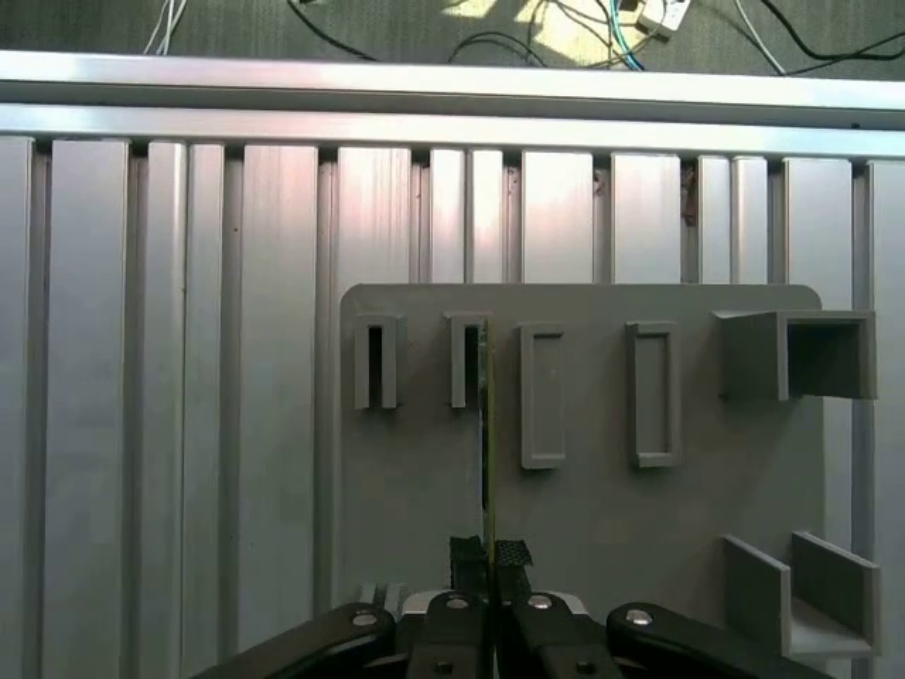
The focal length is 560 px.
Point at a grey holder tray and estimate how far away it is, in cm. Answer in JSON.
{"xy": [661, 406], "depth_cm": 22.7}
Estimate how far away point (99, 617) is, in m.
0.229
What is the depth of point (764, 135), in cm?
24.9
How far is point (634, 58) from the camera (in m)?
1.106
